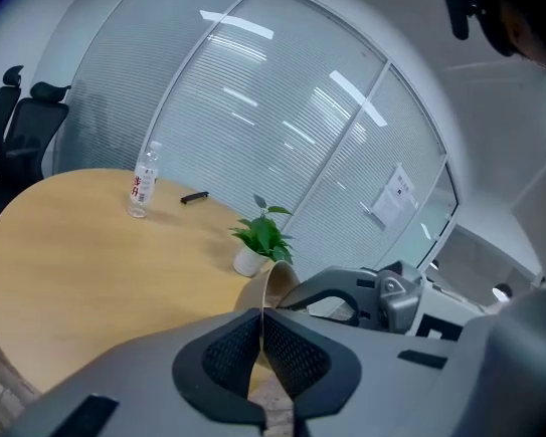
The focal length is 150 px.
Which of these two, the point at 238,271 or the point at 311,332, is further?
the point at 238,271

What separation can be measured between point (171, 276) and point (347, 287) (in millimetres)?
336

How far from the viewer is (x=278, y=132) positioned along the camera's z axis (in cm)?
88.6

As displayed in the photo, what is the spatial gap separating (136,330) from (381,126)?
5.151ft

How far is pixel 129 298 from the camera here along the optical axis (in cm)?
17.6

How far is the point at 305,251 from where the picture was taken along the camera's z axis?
3.839 ft

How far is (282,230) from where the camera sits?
109.1 centimetres

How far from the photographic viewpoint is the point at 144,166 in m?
0.32

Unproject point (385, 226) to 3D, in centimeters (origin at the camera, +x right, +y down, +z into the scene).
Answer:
(100.1, 5.4, 119.9)

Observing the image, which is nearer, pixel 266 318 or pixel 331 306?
pixel 266 318

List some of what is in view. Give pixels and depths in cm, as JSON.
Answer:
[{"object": "bowl", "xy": [276, 280], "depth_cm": 16.2}]

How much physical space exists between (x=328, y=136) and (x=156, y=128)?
111.7 centimetres

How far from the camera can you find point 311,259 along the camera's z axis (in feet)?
3.93

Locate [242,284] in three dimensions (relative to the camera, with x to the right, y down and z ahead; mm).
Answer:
(-82, 184, 388)

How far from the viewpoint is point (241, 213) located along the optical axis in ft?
3.27

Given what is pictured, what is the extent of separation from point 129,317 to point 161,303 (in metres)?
0.07

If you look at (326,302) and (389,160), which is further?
(326,302)

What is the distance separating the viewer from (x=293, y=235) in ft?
3.67
